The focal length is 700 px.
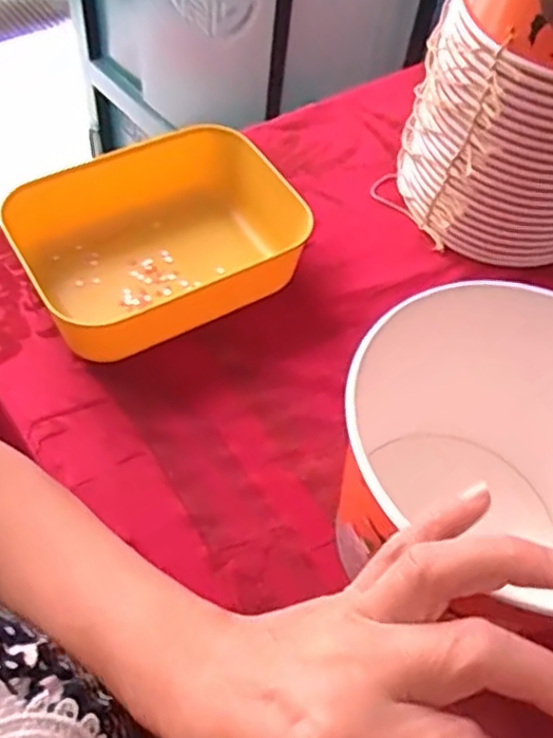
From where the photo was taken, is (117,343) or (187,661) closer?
(187,661)

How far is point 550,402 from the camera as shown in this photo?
390 mm

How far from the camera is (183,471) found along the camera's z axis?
17.00 inches

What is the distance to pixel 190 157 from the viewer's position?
0.525 m

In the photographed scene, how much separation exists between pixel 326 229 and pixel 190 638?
1.231ft

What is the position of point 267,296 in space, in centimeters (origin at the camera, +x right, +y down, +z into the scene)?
(-0.7, -5.3, 50.7)

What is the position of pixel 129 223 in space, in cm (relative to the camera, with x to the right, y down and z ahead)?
(-11.2, -11.1, 53.0)

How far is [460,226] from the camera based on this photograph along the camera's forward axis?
53.3cm

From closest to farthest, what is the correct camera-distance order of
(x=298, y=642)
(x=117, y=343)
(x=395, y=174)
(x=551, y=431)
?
(x=298, y=642)
(x=551, y=431)
(x=117, y=343)
(x=395, y=174)

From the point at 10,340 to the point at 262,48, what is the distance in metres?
0.683

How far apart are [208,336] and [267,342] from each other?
0.042 m

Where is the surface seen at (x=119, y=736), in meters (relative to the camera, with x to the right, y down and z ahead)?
(-0.064, 0.150, 0.281)

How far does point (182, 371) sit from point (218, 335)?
0.130 ft

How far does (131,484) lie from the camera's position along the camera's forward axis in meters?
0.424

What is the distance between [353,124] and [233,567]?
0.421 metres

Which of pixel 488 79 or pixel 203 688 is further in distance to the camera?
pixel 488 79

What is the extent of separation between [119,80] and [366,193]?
876 mm

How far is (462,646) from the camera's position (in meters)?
0.220

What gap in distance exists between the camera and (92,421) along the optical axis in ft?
1.451

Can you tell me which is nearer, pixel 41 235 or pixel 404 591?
pixel 404 591

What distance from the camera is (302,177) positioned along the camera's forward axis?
0.606 meters

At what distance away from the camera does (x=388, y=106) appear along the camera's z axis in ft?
2.185

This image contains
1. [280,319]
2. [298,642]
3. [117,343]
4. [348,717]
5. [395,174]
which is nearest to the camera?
[348,717]
